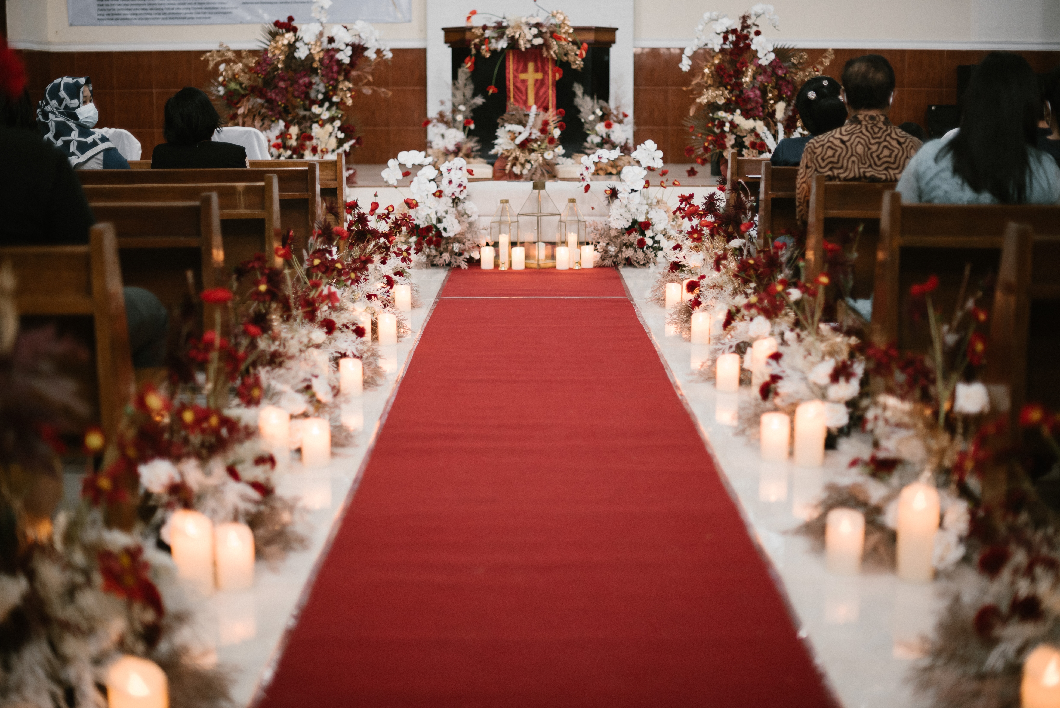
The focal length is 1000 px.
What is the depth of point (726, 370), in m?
4.176
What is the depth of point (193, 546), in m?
2.357
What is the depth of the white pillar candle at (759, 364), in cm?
371.5
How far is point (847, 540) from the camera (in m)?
2.498
